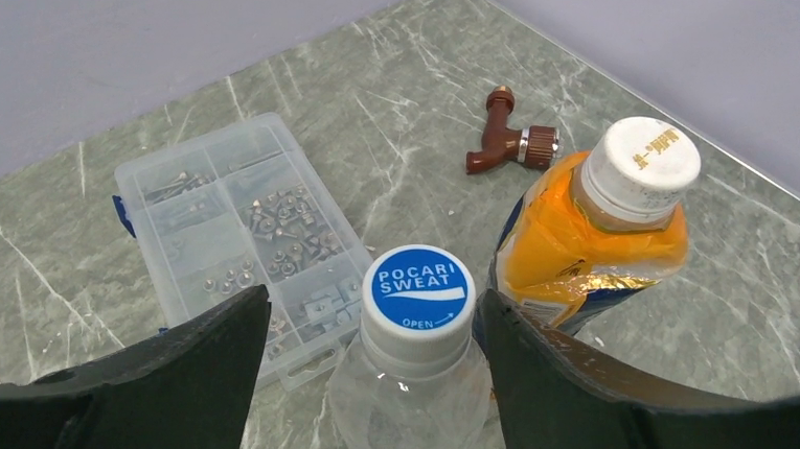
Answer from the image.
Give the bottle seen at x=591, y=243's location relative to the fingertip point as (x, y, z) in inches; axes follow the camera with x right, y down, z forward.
(2.9, -0.7, 0.1)

